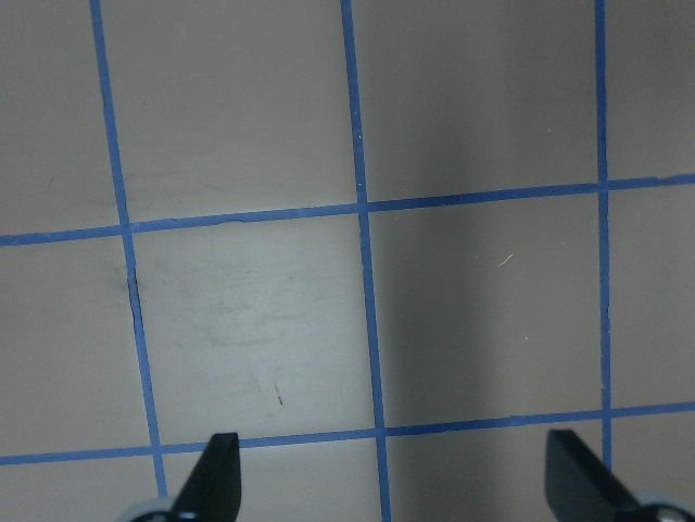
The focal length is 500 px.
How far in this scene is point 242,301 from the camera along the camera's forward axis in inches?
20.49

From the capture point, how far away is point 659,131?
496 millimetres

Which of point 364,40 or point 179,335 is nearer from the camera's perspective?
point 364,40

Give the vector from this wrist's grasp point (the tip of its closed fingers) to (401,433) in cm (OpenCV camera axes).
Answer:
(4.1, 12.7, 37.7)

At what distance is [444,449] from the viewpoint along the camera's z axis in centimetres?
54.0

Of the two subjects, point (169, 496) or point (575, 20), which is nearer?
point (575, 20)

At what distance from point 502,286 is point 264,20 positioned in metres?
0.354

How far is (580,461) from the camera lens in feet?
0.410

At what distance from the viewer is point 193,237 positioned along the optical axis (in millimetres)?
512

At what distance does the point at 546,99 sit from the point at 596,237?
14.7 centimetres

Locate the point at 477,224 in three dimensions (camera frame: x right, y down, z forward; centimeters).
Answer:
(12.7, -3.6, 50.9)

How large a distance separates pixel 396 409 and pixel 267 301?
17.8 centimetres

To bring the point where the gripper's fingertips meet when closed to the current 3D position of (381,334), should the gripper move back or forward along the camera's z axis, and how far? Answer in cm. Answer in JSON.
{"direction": "forward", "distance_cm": 36.4}

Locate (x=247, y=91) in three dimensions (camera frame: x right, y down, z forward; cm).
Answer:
(-10.3, -16.5, 49.3)

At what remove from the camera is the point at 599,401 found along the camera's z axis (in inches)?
20.94

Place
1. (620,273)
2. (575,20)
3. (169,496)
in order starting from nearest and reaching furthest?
(575,20), (620,273), (169,496)

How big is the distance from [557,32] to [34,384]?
25.34 inches

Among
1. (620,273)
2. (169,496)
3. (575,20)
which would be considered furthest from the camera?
(169,496)

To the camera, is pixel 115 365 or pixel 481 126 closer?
pixel 481 126

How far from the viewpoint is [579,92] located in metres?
0.492

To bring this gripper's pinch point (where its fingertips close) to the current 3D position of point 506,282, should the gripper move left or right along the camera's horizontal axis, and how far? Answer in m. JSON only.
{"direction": "right", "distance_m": 0.147}

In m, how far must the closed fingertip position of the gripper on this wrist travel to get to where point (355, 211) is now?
0.364

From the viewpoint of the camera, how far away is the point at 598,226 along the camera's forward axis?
1.668 ft

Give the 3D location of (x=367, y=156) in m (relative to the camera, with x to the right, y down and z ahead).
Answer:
(0.015, -0.104, 0.501)

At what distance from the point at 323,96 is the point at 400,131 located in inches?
3.27

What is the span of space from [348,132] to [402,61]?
85 mm

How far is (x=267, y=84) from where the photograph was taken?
1.614 ft
